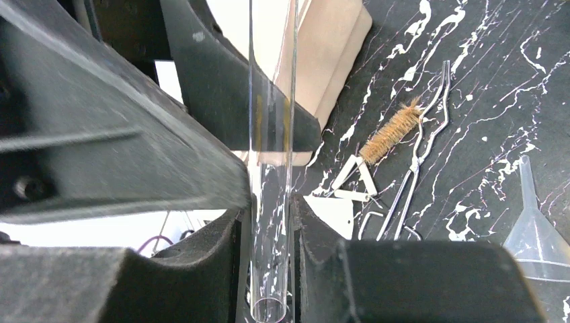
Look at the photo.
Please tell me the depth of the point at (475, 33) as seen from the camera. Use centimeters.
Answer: 31.4 cm.
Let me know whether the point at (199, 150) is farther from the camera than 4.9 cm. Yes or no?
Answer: Yes.
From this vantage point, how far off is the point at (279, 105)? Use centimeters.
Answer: 11.1 cm.
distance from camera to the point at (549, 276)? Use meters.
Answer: 0.239 m.
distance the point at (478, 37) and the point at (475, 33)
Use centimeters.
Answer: 0.7 cm.
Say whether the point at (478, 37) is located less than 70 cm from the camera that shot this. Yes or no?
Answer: Yes.
